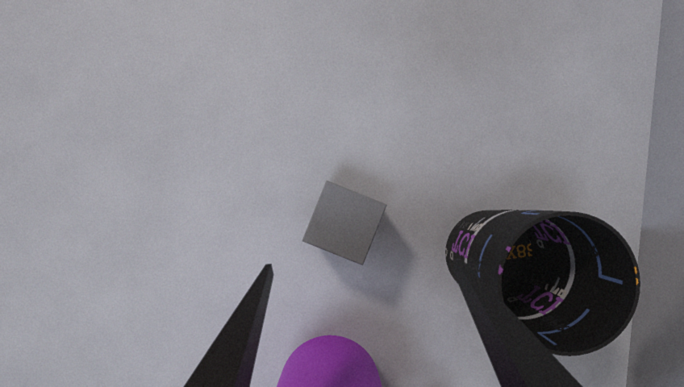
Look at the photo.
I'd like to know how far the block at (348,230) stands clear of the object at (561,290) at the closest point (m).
0.059
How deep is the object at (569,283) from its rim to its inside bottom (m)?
0.075
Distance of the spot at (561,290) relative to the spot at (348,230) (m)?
0.146
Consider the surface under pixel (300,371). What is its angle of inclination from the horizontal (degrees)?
89
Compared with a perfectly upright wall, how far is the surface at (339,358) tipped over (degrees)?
1
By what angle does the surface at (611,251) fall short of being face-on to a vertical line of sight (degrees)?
89
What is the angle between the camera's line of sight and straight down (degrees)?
1
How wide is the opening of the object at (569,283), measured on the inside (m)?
0.070
